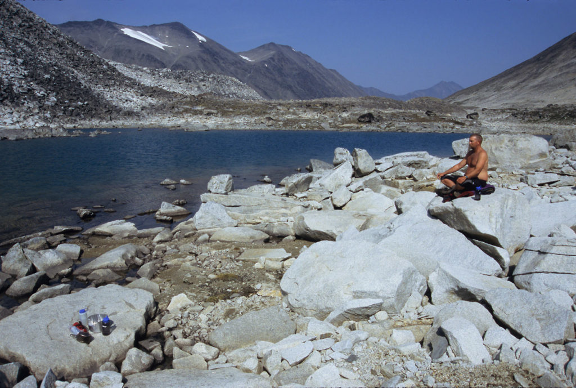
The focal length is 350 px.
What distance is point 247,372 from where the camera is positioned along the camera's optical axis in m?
5.17

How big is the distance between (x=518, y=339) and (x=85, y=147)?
37964 millimetres

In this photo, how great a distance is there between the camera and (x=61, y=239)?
12086 millimetres

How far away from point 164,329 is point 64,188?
1618 cm

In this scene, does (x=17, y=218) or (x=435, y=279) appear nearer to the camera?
(x=435, y=279)

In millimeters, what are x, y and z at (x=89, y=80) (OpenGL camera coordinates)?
(-35235, 20034, -61750)

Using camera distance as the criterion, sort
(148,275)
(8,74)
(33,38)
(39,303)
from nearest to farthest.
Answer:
(39,303) < (148,275) < (8,74) < (33,38)

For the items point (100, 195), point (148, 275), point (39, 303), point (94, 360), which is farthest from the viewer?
point (100, 195)

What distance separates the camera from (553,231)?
256 inches

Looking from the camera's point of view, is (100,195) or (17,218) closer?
(17,218)

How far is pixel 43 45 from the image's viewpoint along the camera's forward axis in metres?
60.9

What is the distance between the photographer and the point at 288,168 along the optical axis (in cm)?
2742

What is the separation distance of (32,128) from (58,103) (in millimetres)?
9848

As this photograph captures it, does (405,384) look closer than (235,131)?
Yes

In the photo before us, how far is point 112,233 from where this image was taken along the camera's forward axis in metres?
12.4

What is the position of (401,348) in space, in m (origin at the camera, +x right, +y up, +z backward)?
(1.57, -2.12, -4.79)

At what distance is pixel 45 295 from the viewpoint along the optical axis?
7.71 meters

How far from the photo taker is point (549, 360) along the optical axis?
416 cm

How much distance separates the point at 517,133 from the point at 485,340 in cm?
5997

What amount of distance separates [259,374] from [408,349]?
7.06 ft

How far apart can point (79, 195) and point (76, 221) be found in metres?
4.56

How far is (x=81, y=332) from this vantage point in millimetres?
5793

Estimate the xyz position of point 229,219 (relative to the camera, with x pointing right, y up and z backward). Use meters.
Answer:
(-2.17, -0.95, -12.85)
